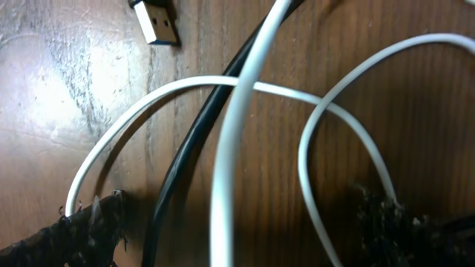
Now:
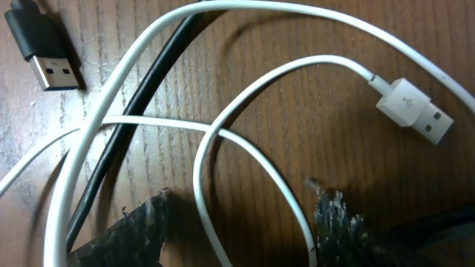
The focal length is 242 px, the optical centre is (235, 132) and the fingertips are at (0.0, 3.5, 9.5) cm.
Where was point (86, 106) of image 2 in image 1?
[179, 65]
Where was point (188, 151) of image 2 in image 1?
[288, 122]
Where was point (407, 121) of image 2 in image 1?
out of view
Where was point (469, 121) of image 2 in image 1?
out of view
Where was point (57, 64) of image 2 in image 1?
[159, 13]
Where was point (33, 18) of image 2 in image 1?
out of view
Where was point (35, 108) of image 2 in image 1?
[122, 63]
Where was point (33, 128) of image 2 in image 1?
[118, 85]
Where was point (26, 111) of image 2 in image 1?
[110, 65]
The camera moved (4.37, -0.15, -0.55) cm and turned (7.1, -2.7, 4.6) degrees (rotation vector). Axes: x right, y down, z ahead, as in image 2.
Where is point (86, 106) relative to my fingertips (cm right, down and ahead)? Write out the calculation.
Same point in image 1: (179, 65)
Lens distortion: small
Without the rotation = (179, 65) rotated by (-7.1, 2.7, -4.6) degrees = (188, 101)
Parallax in x = 188 - 86 = 102 px
Pixels from centre = 188 - 235 = -47 px
Depth = (focal length * move right - pixels from centre * move ahead) / parallax = (242 * 4.37 - (-47) * (-0.55)) / 102 = (1057.54 - 25.85) / 102 = 1031.69 / 102 = 10.1 cm
Right of the camera = (x - centre x) * depth / focal length = (86 - 235) * 10.1 / 242 = -6.2 cm
Down from the camera = (y - centre y) * depth / focal length = (106 - 132) * 10.1 / 242 = -1.1 cm
Offset = (right, down, depth) - fingertips = (-6.2, -1.1, 10.1) - (0.0, 3.5, 9.5) = (-6.2, -4.6, 0.6) cm
Between the fingers? no
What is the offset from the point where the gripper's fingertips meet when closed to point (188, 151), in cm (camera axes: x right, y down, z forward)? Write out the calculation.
Same point in image 1: (288, 122)
Lens distortion: small
Without the rotation = (288, 122) rotated by (-7.1, 2.7, -4.6) degrees = (300, 147)
Parallax in x = 300 - 188 = 112 px
Pixels from centre = 300 - 235 = 65 px
Depth = (focal length * move right - pixels from centre * move ahead) / parallax = (242 * 4.37 - 65 * (-0.55)) / 112 = (1057.54 - (-35.75)) / 112 = 1093.29 / 112 = 9.8 cm
Right of the camera = (x - centre x) * depth / focal length = (188 - 235) * 9.8 / 242 = -1.9 cm
Down from the camera = (y - centre y) * depth / focal length = (151 - 132) * 9.8 / 242 = 0.8 cm
Offset = (right, down, depth) - fingertips = (-1.9, 0.8, 9.8) - (0.0, 3.5, 9.5) = (-1.9, -2.7, 0.3) cm
Between the fingers? no
